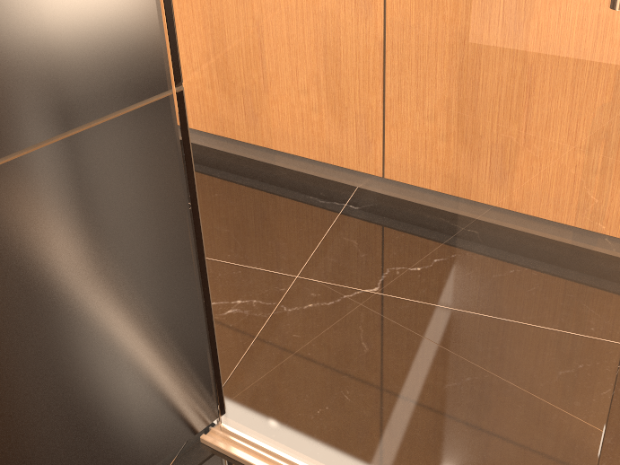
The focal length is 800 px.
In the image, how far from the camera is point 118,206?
1520 millimetres

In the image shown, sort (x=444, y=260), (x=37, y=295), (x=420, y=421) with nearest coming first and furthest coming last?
1. (x=444, y=260)
2. (x=37, y=295)
3. (x=420, y=421)

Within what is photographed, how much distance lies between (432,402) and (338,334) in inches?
8.7

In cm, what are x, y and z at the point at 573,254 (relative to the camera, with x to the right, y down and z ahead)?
(40, 3, 121)

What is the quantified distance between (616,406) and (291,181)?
1.14 meters

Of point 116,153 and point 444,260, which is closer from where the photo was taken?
point 444,260

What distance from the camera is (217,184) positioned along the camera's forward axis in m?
1.57

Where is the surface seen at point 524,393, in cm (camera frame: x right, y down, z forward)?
(37, 28, 140)

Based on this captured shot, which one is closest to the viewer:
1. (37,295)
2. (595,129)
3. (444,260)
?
(595,129)

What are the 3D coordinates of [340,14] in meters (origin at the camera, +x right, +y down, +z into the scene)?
(0.05, -0.34, 1.22)

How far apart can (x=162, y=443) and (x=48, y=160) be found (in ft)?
2.64

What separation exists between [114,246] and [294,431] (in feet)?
2.04

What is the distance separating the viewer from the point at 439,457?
160cm

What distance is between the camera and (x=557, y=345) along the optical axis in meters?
1.31

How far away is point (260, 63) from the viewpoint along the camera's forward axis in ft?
4.46

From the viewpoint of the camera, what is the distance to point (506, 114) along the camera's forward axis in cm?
116

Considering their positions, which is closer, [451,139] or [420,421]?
[451,139]

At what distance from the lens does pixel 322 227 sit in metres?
1.47

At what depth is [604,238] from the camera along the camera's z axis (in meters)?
1.17

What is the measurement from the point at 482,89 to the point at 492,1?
0.13 meters

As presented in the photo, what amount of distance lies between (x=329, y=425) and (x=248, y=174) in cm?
61

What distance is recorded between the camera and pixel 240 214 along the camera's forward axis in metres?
1.57

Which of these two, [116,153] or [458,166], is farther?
[116,153]
